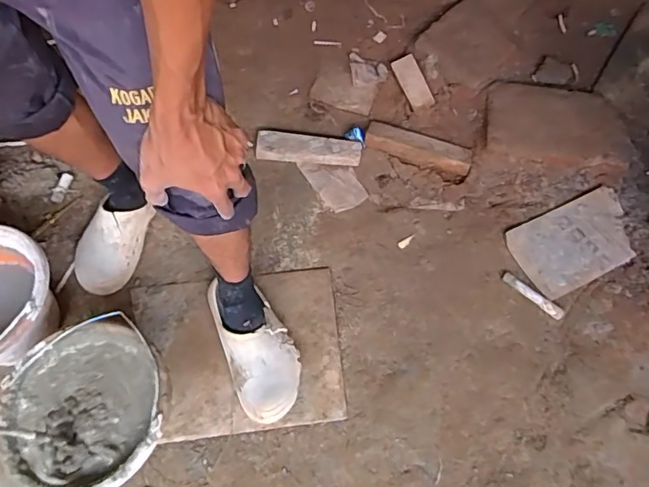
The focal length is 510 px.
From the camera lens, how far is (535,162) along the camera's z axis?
1148 mm

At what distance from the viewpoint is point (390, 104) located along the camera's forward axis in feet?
4.076

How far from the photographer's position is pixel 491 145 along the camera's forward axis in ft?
3.801

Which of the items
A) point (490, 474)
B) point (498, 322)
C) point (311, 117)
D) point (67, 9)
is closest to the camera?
point (67, 9)

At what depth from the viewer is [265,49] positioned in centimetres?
127.6

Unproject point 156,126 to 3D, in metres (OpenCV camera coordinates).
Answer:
(-0.155, -0.108, 0.476)

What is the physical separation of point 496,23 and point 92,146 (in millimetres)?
1031

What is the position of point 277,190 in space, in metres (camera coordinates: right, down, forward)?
(-0.101, -0.114, 1.107)

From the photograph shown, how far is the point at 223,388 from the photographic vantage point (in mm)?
946

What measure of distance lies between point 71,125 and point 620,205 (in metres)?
1.072

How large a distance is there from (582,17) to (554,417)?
1.065 meters

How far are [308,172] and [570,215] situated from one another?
583 mm

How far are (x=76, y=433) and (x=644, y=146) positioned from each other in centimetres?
128.2

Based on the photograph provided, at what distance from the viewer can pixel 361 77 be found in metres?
1.236

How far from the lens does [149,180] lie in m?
0.527

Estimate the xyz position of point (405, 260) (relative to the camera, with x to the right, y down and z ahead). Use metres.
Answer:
(0.171, 0.036, 1.063)

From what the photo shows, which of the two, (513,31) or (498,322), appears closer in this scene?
(498,322)

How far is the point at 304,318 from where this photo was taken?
3.257ft

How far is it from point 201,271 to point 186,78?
2.137ft

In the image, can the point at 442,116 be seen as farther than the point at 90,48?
Yes

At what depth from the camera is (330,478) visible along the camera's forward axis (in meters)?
0.881

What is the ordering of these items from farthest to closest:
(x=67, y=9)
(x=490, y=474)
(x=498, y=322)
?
(x=498, y=322)
(x=490, y=474)
(x=67, y=9)

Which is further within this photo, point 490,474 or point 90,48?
point 490,474
